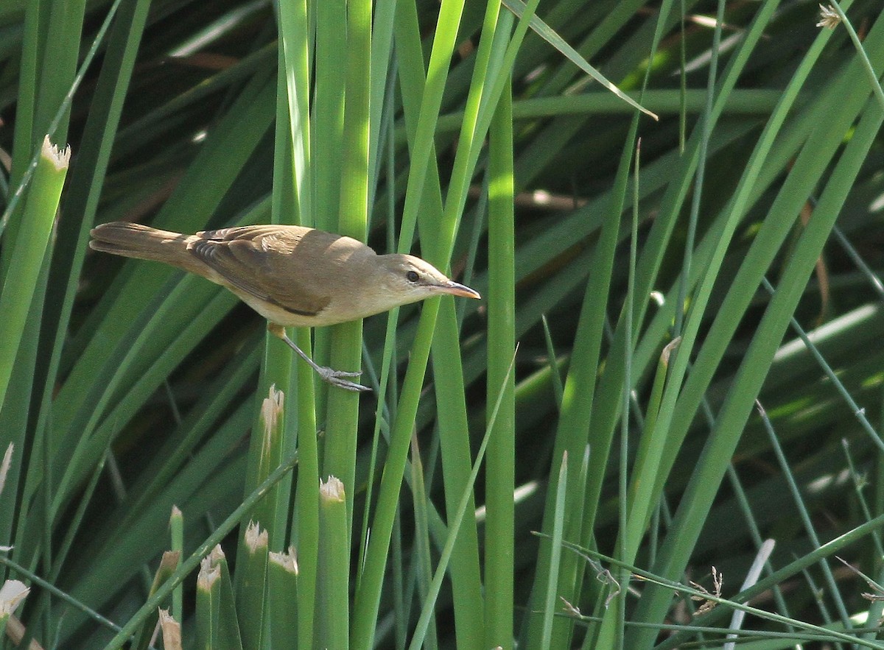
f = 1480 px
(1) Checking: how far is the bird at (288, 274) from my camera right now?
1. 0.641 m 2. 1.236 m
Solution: 1
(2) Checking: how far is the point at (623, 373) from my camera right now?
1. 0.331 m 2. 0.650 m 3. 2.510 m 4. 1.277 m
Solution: 2
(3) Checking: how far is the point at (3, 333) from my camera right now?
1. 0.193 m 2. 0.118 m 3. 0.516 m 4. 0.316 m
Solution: 3
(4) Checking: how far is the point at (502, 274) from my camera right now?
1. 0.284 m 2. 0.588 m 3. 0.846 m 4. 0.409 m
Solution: 2
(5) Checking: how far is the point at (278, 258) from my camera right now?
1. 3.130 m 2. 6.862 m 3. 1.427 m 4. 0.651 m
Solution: 4
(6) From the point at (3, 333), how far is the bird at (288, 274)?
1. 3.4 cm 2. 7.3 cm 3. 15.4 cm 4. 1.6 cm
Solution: 3
